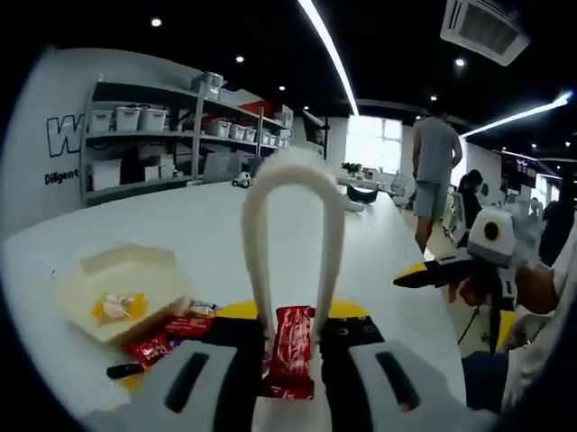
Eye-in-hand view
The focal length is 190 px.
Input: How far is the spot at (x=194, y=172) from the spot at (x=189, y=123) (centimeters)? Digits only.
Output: 83.0
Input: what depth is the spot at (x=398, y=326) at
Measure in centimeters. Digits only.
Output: 17.8
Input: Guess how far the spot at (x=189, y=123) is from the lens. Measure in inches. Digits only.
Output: 87.1
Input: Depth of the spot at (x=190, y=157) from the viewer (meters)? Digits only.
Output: 2.573
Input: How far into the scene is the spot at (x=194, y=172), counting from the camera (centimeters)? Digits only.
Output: 210.2
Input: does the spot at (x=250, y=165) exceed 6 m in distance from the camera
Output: no
